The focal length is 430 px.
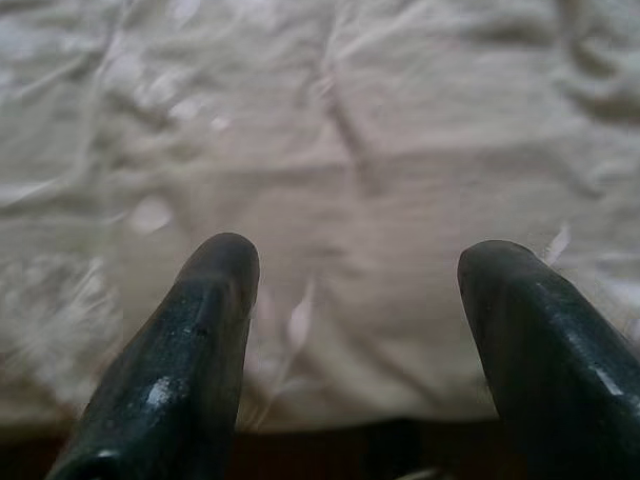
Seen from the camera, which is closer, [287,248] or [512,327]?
[512,327]

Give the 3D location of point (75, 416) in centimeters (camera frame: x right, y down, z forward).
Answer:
(-13.6, 9.8, 23.8)

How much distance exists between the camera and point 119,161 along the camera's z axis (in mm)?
242

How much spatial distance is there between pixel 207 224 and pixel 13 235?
0.353 feet

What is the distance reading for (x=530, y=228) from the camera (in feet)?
0.74

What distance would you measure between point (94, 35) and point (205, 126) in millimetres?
99

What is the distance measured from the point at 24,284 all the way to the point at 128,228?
6.3 cm

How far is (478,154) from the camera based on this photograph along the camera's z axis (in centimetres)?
23.5

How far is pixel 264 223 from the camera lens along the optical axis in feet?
0.76

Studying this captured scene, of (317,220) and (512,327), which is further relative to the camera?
(317,220)

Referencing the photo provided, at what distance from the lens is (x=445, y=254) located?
0.738ft

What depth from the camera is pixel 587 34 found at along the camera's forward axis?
0.25 meters

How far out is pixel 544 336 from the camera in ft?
0.21

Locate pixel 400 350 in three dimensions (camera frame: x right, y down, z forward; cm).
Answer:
(4.2, 5.7, 22.1)

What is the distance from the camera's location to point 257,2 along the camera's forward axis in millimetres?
267

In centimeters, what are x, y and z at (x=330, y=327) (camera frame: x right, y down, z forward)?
(0.5, 4.6, 22.3)

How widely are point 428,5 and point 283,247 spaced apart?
176 mm

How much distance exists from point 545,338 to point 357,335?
16.2 cm

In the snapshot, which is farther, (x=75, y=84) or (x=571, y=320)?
(x=75, y=84)

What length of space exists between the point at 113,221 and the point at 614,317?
26.9 cm

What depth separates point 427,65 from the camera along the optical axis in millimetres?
251
